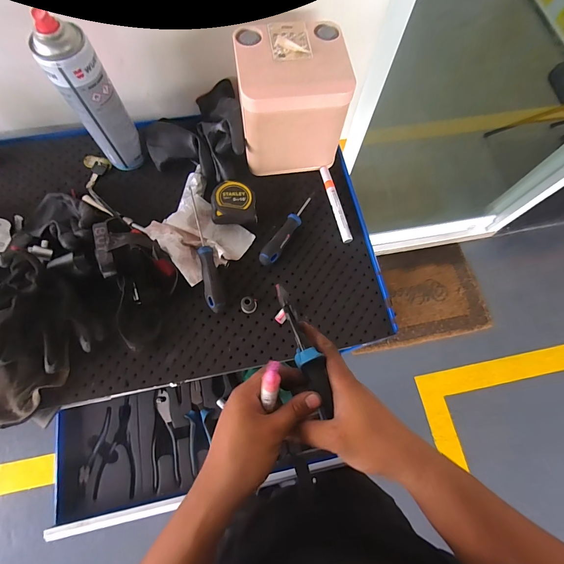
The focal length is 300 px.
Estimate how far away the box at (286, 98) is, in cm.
48.0
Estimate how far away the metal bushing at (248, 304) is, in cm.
45.1
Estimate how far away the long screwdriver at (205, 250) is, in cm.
46.9
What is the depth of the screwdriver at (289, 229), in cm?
49.2
